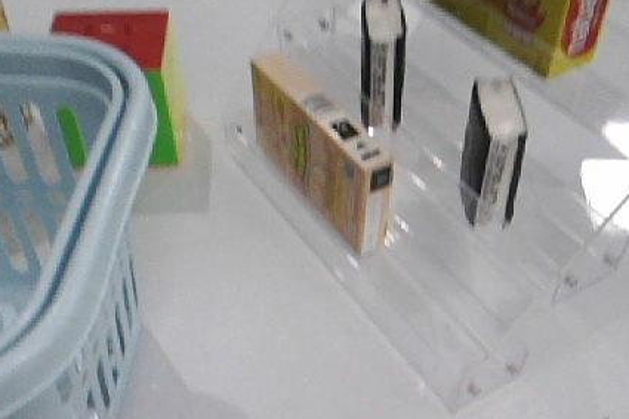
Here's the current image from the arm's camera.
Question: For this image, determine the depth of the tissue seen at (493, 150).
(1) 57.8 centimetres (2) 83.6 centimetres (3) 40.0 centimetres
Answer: (3) 40.0 centimetres

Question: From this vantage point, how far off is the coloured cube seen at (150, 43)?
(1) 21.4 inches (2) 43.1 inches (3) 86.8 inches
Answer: (1) 21.4 inches

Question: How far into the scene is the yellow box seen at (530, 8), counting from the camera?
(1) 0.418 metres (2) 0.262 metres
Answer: (1) 0.418 metres

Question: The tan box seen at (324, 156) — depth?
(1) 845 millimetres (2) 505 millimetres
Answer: (2) 505 millimetres

